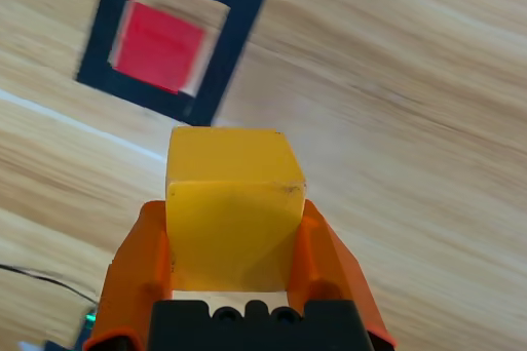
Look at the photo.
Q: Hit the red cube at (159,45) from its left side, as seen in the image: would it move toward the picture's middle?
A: yes
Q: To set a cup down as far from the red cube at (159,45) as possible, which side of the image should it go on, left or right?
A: right
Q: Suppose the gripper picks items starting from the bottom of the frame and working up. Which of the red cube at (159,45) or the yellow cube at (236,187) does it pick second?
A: the red cube
